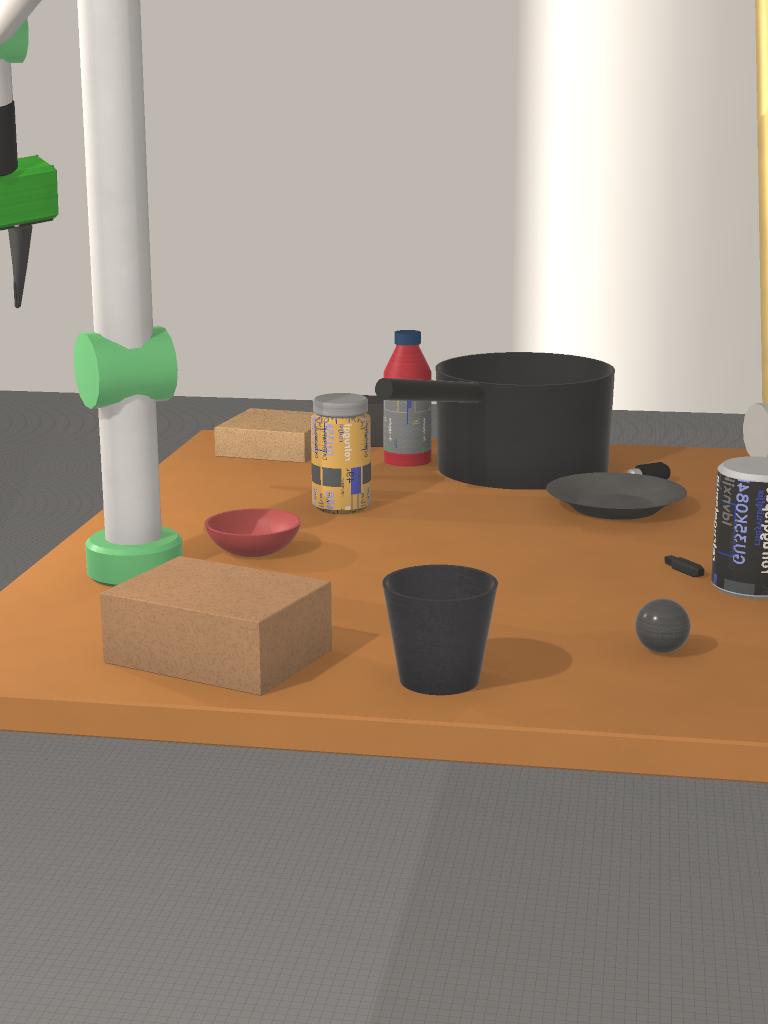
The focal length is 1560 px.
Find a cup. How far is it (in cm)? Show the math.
Pixel: (439, 628)
Endpoints: (391, 630), (488, 630)
Apparent span = 488 - 391 = 97 px
True span: about 7.0 cm
Depth = focal length * true span / apparent span = 1560 * 7.0 / 97 = 112.6 cm
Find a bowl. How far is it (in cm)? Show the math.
Pixel: (253, 524)
Endpoints: (208, 533), (296, 533)
Apparent span = 296 - 208 = 88 px
True span: about 8.1 cm
Depth = focal length * true span / apparent span = 1560 * 8.1 / 88 = 143.6 cm
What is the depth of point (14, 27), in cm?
146.6
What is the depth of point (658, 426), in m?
5.756
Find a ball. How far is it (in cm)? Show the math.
Pixel: (662, 625)
Endpoints: (635, 625), (690, 625)
Apparent span = 690 - 635 = 55 px
True span: about 4.2 cm
Depth = focal length * true span / apparent span = 1560 * 4.2 / 55 = 119.1 cm
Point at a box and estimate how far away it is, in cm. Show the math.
Pixel: (217, 624)
Endpoints: (101, 605), (331, 644)
Apparent span = sqrt((331 - 101)^2 + (644 - 605)^2) = 233 px
True span: about 17.9 cm
Depth = focal length * true span / apparent span = 1560 * 17.9 / 233 = 119.8 cm
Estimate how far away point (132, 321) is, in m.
1.330
